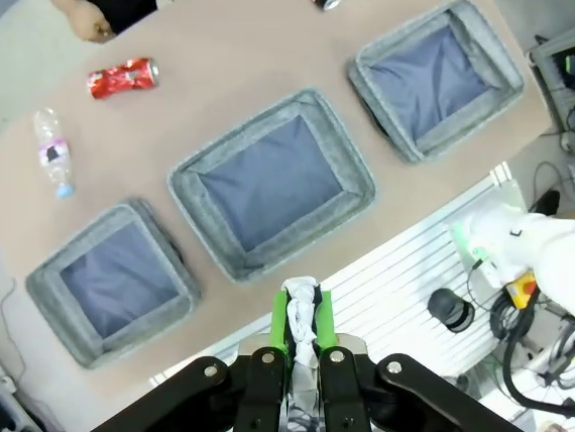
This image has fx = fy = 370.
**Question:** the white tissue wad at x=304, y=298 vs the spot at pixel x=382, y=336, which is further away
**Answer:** Of the white tissue wad at x=304, y=298 and the spot at pixel x=382, y=336, the more distant from the viewpoint is the spot at pixel x=382, y=336.

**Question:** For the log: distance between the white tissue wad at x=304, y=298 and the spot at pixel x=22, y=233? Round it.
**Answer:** The distance of the white tissue wad at x=304, y=298 from the spot at pixel x=22, y=233 is about 0.72m.

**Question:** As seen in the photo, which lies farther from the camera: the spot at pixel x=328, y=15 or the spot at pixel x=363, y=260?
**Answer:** Between the spot at pixel x=328, y=15 and the spot at pixel x=363, y=260, the greater distance from the camera belongs to the spot at pixel x=363, y=260.

